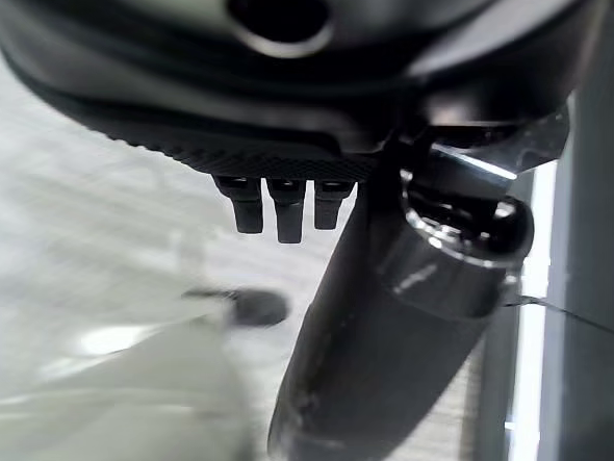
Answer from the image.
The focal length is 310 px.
<question>Tell me the distance from the viewpoint to pixel (307, 164). I need it in cm.</question>
<answer>About 7.6cm</answer>
<question>Tell me the distance from the viewpoint to pixel (507, 278). I need it in cm.</question>
<answer>About 6.1cm</answer>
<question>Tell me the distance from the viewpoint to pixel (94, 284). I need it in cm.</question>
<answer>About 54.5cm</answer>
